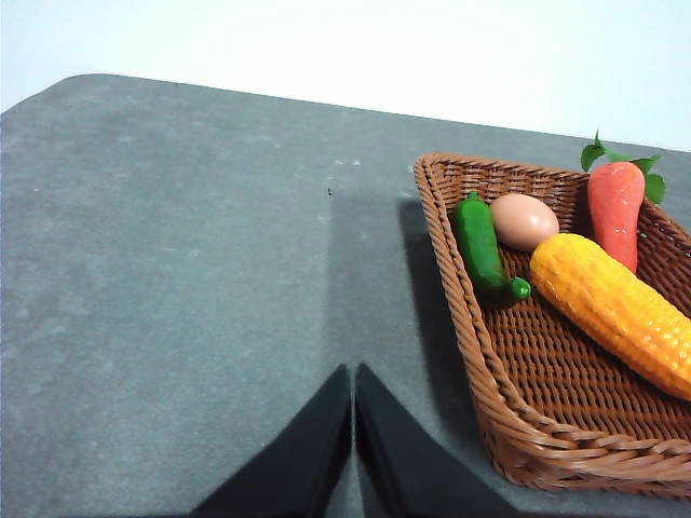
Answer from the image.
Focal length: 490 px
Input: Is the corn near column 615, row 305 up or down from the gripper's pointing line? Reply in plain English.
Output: In the gripper's own frame, the vertical direction toward the corn near column 615, row 305 is down.
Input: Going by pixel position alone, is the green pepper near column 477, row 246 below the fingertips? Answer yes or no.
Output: No.
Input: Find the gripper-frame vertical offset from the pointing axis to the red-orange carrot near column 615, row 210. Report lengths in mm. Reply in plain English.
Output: The gripper's vertical error to the red-orange carrot near column 615, row 210, expressed in its own frame, is 27 millimetres down.
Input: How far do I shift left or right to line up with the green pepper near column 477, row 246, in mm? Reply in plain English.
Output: Roughly 89 millimetres to the right.
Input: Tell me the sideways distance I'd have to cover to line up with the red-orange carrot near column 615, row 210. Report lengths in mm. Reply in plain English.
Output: Roughly 200 millimetres to the right for the red-orange carrot near column 615, row 210.
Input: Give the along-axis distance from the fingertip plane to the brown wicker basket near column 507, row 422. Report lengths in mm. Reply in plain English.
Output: 52 millimetres more.
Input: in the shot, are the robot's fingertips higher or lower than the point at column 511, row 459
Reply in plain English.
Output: In the shot, the robot's fingertips appear higher than the point at column 511, row 459.
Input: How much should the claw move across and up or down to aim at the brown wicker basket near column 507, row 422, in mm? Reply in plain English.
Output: That's 59 millimetres to the right and 55 millimetres down.
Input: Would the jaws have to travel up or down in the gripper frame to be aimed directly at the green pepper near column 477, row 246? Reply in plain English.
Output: For pointing at the green pepper near column 477, row 246, the required vertical shift in the gripper's own frame is down.
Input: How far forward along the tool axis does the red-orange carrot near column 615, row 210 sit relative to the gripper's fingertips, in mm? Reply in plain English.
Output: The red-orange carrot near column 615, row 210: 263 millimetres.
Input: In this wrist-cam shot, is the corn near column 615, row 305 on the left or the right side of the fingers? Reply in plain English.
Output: Going by the photo, right.
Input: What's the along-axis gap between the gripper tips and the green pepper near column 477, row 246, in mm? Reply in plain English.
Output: Approximately 233 millimetres.
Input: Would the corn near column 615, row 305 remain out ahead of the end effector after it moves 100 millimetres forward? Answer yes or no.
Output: yes
